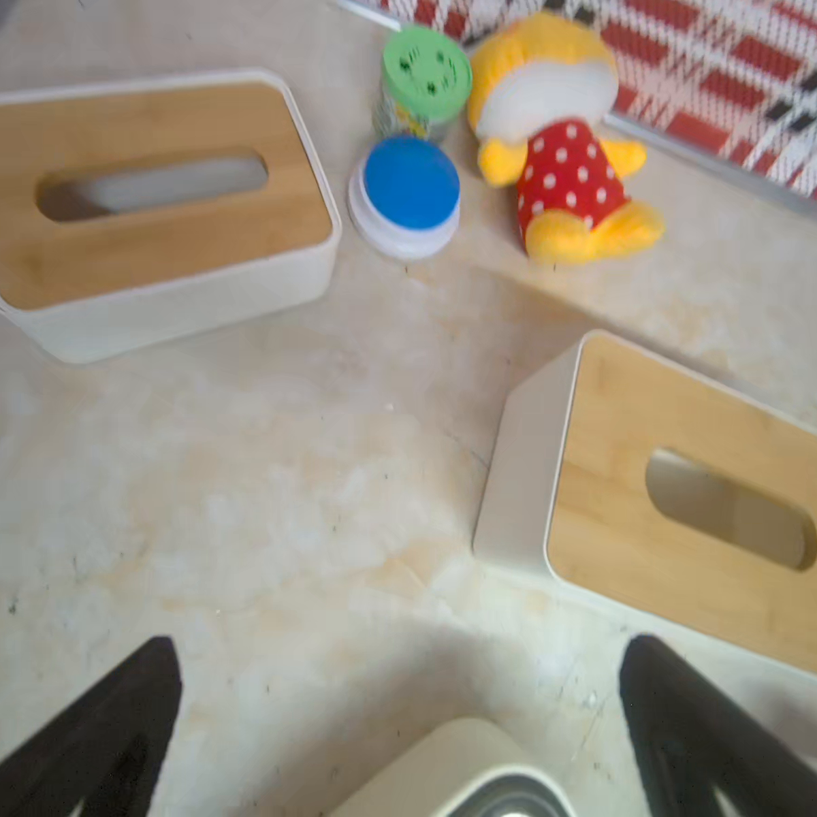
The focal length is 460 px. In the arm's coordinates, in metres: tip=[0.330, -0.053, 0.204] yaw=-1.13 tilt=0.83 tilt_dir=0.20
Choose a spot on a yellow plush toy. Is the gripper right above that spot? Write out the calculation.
Yellow plush toy: pixel (543, 66)
Going straight down, the gripper lands at: (315, 603)
Error right in the image ≈ 0.135 m
Error up in the image ≈ 0.338 m
Image right, in the arm's axes = (cos(yaw), sin(yaw)) = (cos(-1.13), sin(-1.13)) = (0.427, -0.904)
Image up, in the arm's axes = (-sin(yaw), cos(yaw)) = (0.904, 0.427)
Move = error right × image right + error up × image up = 0.135 × (0.427, -0.904) + 0.338 × (0.904, 0.427) = (0.363, 0.022) m
Target = tip + move = (0.330, -0.053) + (0.363, 0.022) = (0.693, -0.031) m
Length of the move = √(0.363² + 0.022²) = 0.364 m
Lined up (within 0.02 m)? 0.364 ≥ 0.02, so no
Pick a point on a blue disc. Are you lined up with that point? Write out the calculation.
Blue disc: pixel (412, 180)
Going straight down, the gripper lands at: (315, 603)
Error right in the image ≈ 0.051 m
Error up in the image ≈ 0.268 m
Image right, in the arm's axes = (cos(yaw), sin(yaw)) = (cos(-1.13), sin(-1.13)) = (0.427, -0.904)
Image up, in the arm's axes = (-sin(yaw), cos(yaw)) = (0.904, 0.427)
Move = error right × image right + error up × image up = 0.051 × (0.427, -0.904) + 0.268 × (0.904, 0.427) = (0.264, 0.068) m
Target = tip + move = (0.330, -0.053) + (0.264, 0.068) = (0.594, 0.015) m
Length of the move = √(0.264² + 0.068²) = 0.273 m
Lined up (within 0.02 m)? 0.273 ≥ 0.02, so no
